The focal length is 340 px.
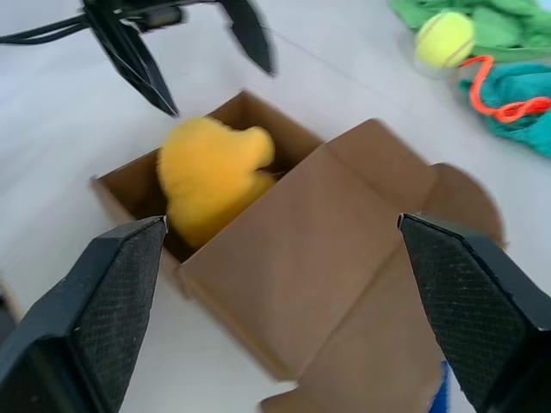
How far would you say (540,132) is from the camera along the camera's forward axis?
1.133 ft

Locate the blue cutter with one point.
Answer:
(441, 391)

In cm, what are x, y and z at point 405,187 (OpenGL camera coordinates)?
(10.1, 1.4, -25.2)

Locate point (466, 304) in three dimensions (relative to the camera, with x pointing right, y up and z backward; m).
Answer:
(0.041, -0.021, -0.070)

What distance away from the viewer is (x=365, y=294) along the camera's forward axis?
0.702 feet

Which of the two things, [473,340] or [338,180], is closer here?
[473,340]

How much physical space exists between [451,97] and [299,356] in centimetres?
36.6

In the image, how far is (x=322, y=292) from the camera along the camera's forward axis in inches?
8.15

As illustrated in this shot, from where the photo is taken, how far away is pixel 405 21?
49.8cm

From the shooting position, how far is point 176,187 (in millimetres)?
238

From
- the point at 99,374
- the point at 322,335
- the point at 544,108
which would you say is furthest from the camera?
the point at 544,108

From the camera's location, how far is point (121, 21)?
20.3 centimetres

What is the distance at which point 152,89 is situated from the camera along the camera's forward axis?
21.7 cm

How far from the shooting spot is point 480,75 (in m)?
0.387

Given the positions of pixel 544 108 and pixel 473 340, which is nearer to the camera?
pixel 473 340

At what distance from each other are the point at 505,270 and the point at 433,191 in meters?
0.198

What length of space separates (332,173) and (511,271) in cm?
19.1

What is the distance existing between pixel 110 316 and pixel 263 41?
8.88 inches
